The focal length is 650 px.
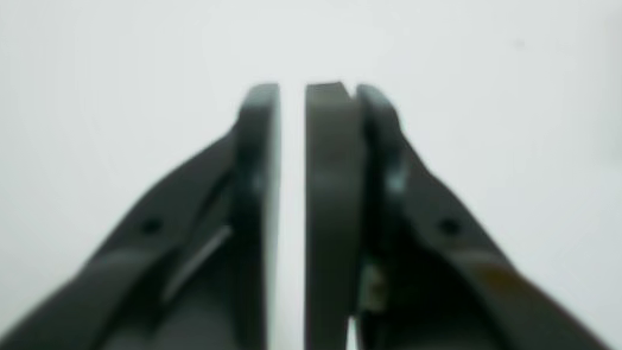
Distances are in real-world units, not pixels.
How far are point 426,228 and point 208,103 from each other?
167 millimetres

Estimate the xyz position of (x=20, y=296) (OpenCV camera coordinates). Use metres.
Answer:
(-0.101, 0.042, 0.225)

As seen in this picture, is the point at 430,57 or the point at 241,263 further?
the point at 430,57

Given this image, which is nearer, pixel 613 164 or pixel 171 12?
pixel 613 164

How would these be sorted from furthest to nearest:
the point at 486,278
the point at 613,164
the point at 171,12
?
the point at 171,12
the point at 613,164
the point at 486,278

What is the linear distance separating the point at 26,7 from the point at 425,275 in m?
0.281

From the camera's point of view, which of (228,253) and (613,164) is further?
(613,164)

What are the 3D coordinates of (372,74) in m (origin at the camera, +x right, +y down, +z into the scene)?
(0.021, -0.036, 0.226)

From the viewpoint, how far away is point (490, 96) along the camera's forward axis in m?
0.208

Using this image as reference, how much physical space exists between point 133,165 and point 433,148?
0.110 m

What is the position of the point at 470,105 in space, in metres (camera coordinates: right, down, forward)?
(0.052, -0.023, 0.209)

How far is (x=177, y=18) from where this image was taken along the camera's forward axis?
26.8 centimetres

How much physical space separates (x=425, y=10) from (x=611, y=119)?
0.076m

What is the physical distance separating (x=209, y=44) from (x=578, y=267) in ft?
0.521

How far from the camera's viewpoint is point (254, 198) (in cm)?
9.1

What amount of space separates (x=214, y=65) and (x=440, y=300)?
0.186m

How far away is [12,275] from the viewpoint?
0.230 metres

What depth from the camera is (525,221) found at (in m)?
0.186

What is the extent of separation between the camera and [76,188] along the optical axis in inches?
9.47

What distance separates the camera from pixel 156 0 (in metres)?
0.277

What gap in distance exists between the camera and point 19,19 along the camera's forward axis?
301 mm

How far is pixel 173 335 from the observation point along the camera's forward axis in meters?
0.082

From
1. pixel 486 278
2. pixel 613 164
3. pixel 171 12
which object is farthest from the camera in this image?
pixel 171 12
